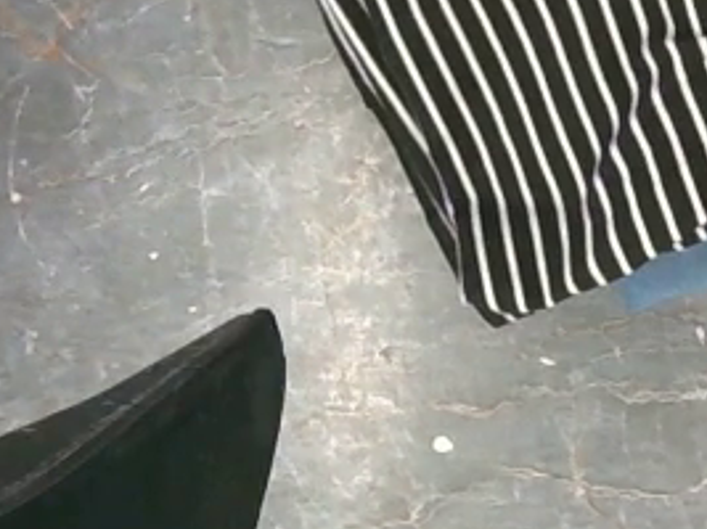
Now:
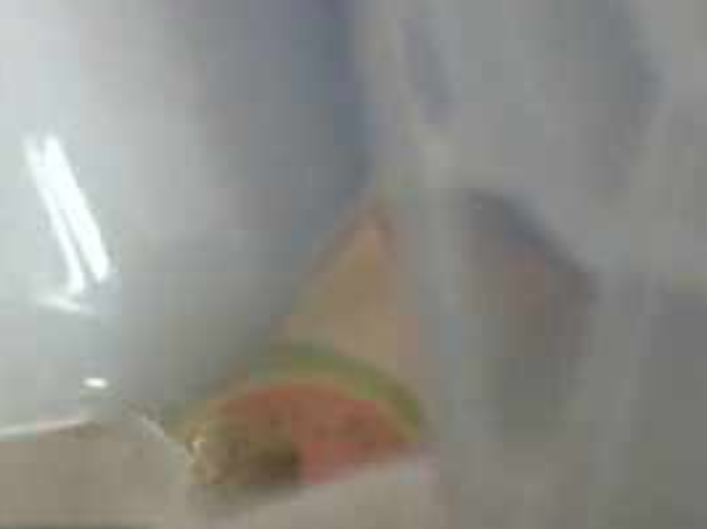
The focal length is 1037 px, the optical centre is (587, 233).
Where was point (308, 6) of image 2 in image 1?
out of view
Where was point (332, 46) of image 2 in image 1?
out of view
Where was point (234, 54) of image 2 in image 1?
out of view
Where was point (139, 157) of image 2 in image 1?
out of view
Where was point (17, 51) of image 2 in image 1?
out of view
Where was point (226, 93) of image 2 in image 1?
out of view
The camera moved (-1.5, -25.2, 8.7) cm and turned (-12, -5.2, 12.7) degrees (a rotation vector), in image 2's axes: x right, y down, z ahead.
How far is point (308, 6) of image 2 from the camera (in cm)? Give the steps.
Match in image 1: out of view, so can't triangulate
Estimated depth: about 20.9 cm
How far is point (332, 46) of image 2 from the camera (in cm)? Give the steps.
Match in image 1: out of view, so can't triangulate
Estimated depth: about 21.2 cm
